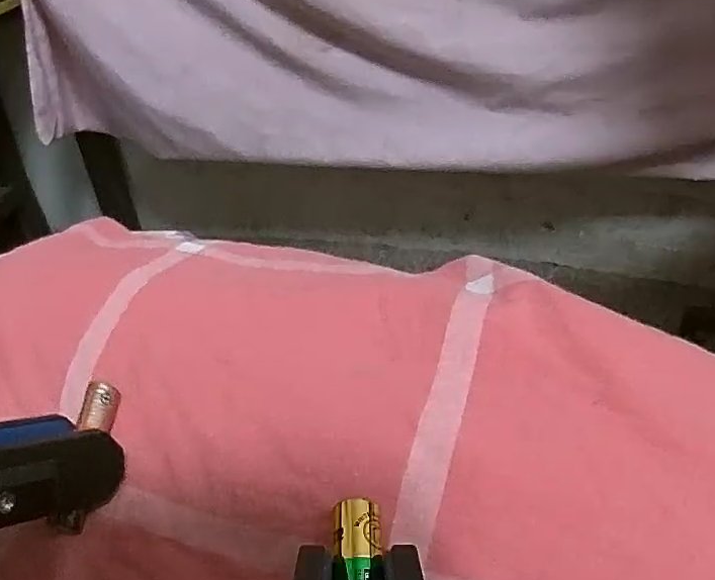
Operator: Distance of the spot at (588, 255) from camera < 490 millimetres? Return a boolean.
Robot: false
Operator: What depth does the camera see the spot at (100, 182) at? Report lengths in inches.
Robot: 45.1 inches
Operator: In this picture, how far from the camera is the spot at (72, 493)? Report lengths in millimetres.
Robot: 129 millimetres
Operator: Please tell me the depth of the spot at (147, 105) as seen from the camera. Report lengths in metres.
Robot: 0.891 metres
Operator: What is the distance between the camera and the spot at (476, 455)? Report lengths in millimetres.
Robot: 138 millimetres
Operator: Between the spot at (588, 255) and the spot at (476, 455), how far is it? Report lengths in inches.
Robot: 36.3 inches
